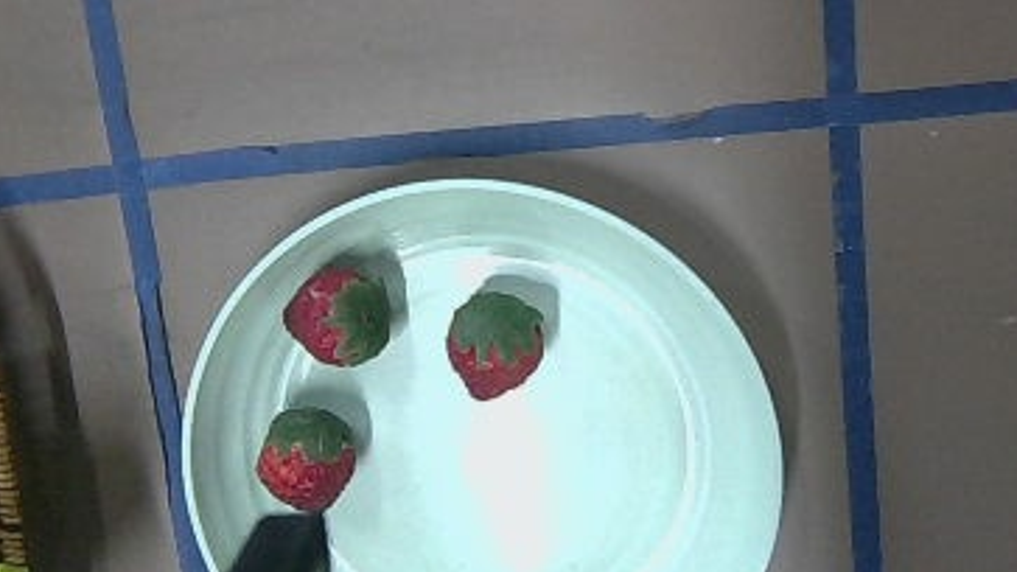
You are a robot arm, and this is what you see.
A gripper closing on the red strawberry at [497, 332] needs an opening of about 30 mm.
